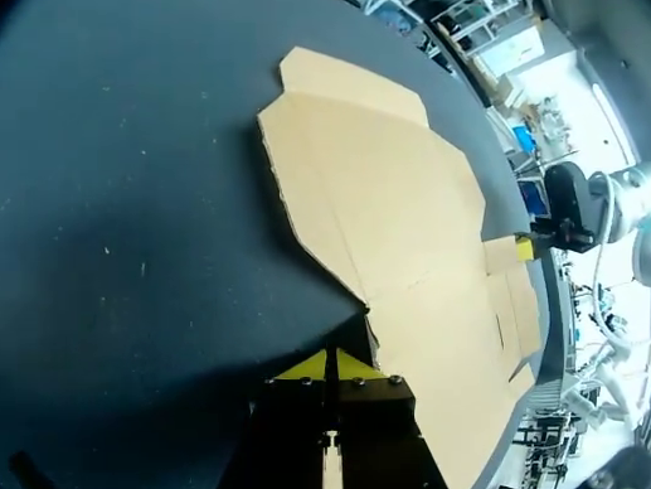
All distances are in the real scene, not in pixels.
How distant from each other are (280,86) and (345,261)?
0.118 metres

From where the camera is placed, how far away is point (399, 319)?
14.6cm

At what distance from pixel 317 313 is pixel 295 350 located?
21 mm

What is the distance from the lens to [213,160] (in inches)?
4.27

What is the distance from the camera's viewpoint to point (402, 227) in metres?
0.171

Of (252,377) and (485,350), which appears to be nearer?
(252,377)

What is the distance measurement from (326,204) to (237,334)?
76 mm

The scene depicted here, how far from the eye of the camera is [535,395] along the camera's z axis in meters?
1.200

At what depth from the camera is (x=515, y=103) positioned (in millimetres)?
1068

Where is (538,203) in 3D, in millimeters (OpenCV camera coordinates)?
(3109, -659, 2945)

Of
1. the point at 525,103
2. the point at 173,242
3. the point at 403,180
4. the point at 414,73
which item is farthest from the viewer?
the point at 525,103

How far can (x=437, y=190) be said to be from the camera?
22.2 centimetres

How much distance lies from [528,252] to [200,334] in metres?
0.318

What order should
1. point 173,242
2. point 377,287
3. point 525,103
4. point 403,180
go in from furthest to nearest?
point 525,103 → point 403,180 → point 377,287 → point 173,242

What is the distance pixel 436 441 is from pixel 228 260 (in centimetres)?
18.1

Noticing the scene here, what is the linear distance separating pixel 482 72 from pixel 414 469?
1.644 meters

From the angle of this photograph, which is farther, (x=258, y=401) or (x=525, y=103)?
(x=525, y=103)

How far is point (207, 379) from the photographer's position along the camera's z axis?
8.2 centimetres

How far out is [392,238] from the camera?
0.161m

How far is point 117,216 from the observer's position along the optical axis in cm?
7.8

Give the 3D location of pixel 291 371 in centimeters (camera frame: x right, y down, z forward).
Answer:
(-1.2, 4.4, 8.5)

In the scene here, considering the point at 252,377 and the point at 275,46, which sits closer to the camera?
the point at 252,377

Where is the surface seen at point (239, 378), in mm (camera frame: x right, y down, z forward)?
(-33, 51, 89)
